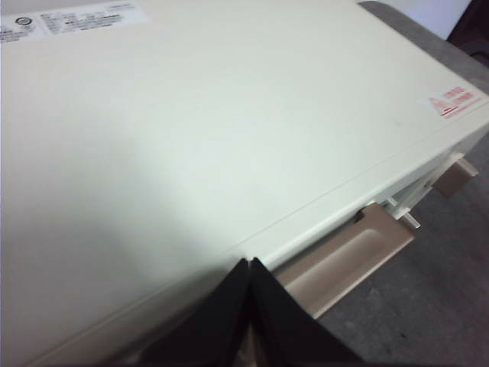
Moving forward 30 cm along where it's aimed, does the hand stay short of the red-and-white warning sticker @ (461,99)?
No.
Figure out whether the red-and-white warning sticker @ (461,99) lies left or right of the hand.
Easy: right.
